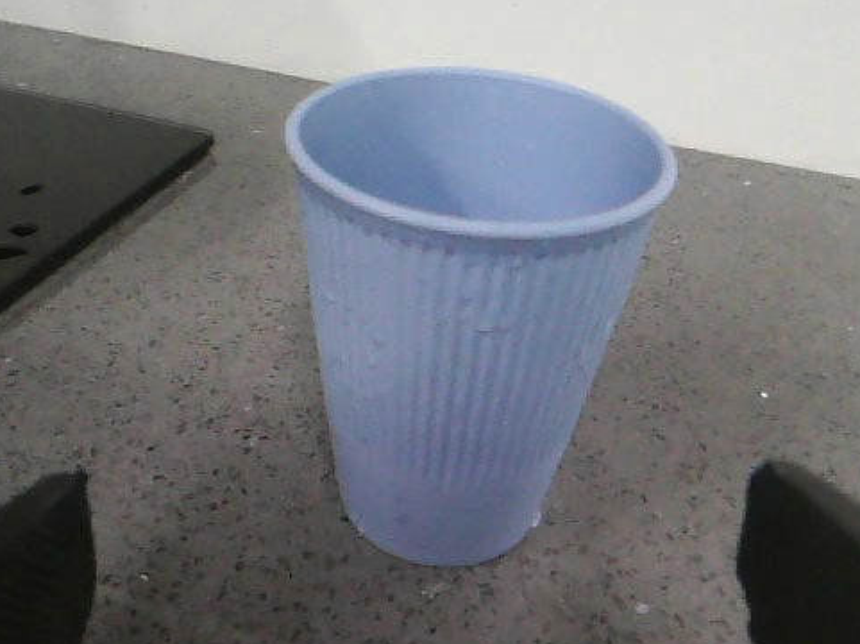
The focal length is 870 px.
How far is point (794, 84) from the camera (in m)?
0.43
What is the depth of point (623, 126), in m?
0.20
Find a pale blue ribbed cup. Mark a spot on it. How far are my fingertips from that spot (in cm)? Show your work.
Where the fingertips would meet: at (433, 530), depth ≈ 11.7 cm
Pale blue ribbed cup: at (480, 203), depth ≈ 22.3 cm
Ahead = object depth - fingertip depth = 22.3 - 11.7 = 10.6 cm
Right of the fingertips ≈ 1.2 cm
Down from the fingertips ≈ -5.5 cm
Distance = √(ahead² + right² + down²) = √(10.6² + 1.2² + (-5.5)²) = 12.0 cm
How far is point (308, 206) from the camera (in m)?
0.17
